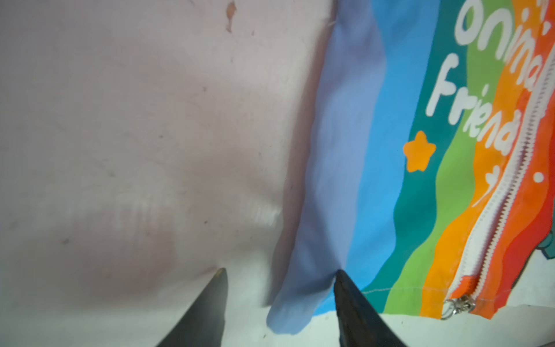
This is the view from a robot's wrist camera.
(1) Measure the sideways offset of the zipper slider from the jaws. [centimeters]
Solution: right 16.6 centimeters
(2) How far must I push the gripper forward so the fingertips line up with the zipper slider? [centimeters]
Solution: 4.3 centimeters
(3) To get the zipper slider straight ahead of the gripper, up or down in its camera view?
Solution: down
